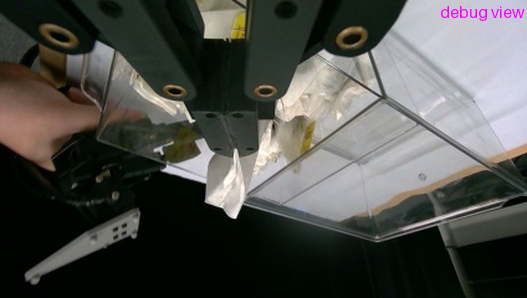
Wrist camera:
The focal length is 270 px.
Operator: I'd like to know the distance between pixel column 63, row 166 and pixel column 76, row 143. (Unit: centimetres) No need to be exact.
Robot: 3 cm
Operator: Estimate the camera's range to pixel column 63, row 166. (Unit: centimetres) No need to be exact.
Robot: Somewhere near 28 cm.
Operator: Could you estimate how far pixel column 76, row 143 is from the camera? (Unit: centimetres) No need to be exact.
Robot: Maybe 28 cm.
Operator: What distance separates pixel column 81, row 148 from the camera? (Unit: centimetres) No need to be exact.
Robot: I'd say 28 cm.
